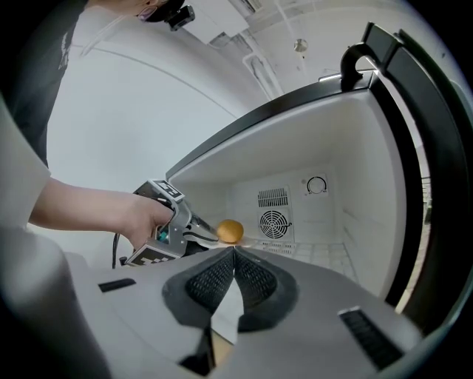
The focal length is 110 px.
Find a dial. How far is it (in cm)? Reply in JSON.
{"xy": [317, 186], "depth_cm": 22.4}
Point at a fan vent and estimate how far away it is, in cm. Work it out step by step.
Pixel: (273, 223)
Endpoints: (263, 214), (284, 235)
Size in the image = √((284 − 263)² + (235 − 214)²) = 30 px
Real size ≈ 7.9 cm
Depth = focal length × real size / size in the image = 110 × 7.9 / 30 = 29.0 cm
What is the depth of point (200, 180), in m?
0.260
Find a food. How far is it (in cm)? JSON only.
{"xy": [230, 232], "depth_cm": 24.8}
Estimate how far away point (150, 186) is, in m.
0.155
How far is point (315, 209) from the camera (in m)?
0.226
